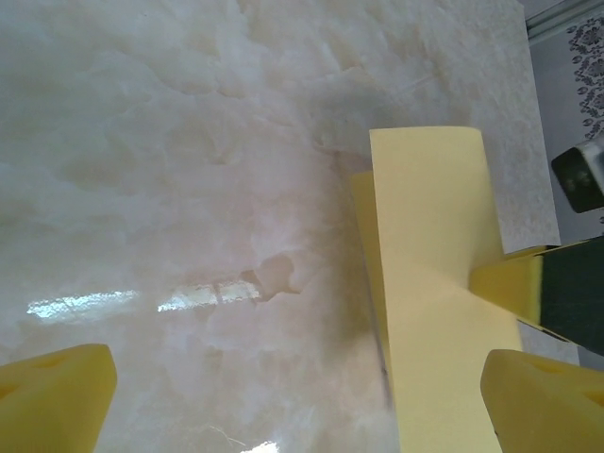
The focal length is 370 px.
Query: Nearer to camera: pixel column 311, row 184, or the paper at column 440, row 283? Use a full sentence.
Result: Comparing pixel column 311, row 184 and the paper at column 440, row 283, the smaller distance from the camera belongs to the paper at column 440, row 283.
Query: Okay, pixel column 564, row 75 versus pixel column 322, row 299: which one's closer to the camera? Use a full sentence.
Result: Of pixel column 564, row 75 and pixel column 322, row 299, the shallower in depth is pixel column 322, row 299.
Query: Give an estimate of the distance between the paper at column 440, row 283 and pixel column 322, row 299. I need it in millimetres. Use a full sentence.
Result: The estimated distance from pixel column 322, row 299 to the paper at column 440, row 283 is 85mm.
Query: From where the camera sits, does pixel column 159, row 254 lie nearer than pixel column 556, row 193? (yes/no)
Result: yes
